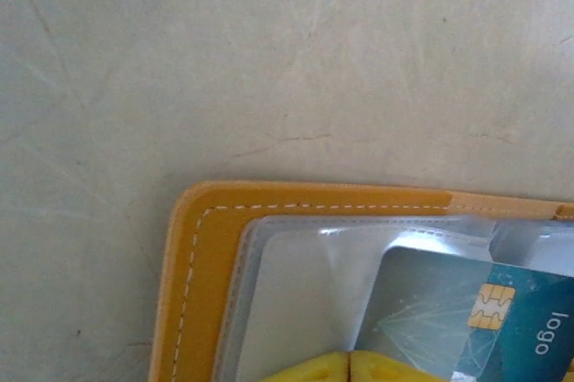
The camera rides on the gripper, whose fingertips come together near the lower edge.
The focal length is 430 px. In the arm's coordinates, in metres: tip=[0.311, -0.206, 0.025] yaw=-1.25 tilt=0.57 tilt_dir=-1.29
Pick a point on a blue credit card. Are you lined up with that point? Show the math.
Blue credit card: pixel (497, 330)
Spot straight below the gripper: (329, 351)
Gap right in the picture ≈ 0.033 m
Gap up in the picture ≈ 0.006 m
Picture right, in the arm's axes = (cos(yaw), sin(yaw)) = (cos(-1.25), sin(-1.25)) = (0.315, -0.949)
Picture up, in the arm's axes = (-sin(yaw), cos(yaw)) = (0.949, 0.315)
Move = gap right × picture right + gap up × picture up = 0.033 × (0.315, -0.949) + 0.006 × (0.949, 0.315) = (0.016, -0.029) m
Target = tip + move = (0.311, -0.206) + (0.016, -0.029) = (0.327, -0.235) m
Distance to move = √(0.016² + (-0.029)²) = 0.033 m
Lined up (within 0.02 m)? 0.033 ≥ 0.02, so no
